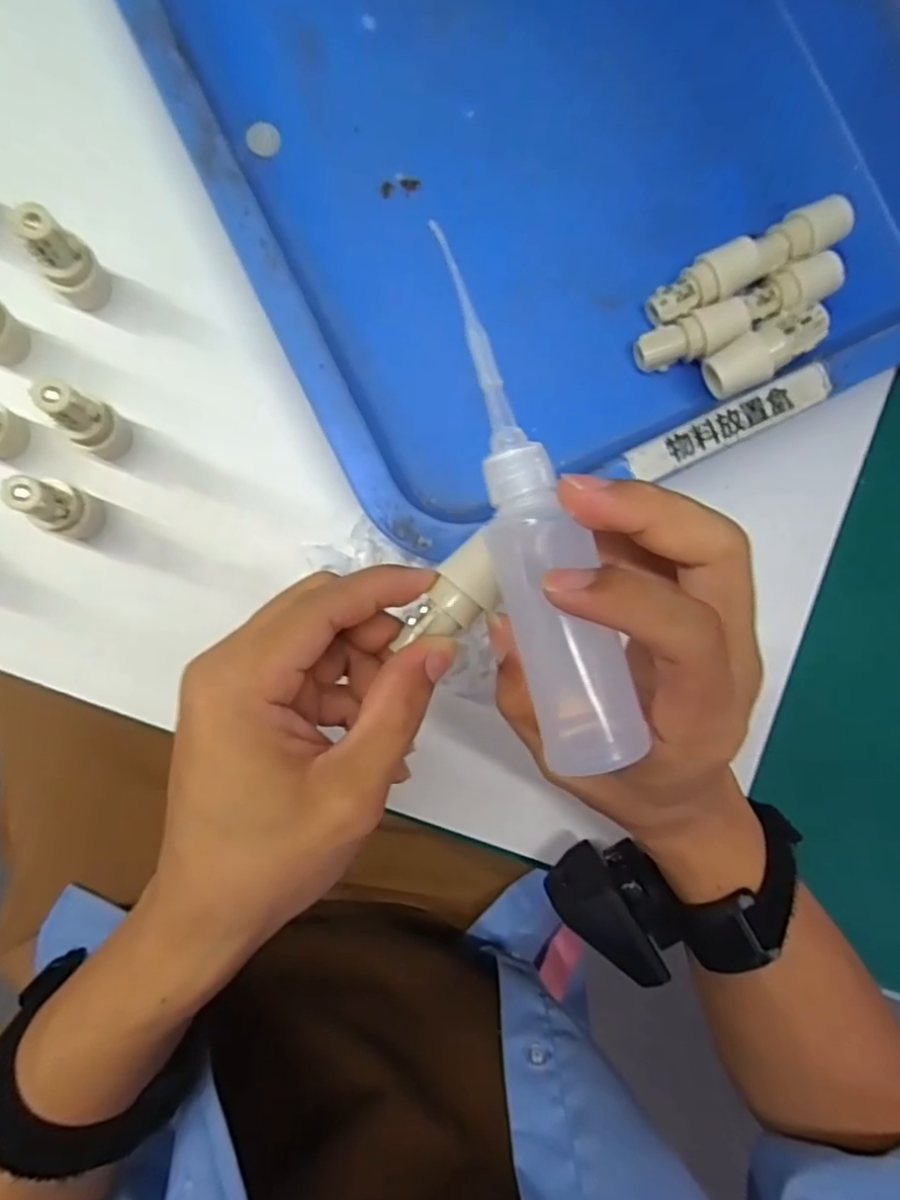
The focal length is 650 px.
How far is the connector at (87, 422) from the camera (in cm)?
26.6
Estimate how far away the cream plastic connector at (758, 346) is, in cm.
29.2
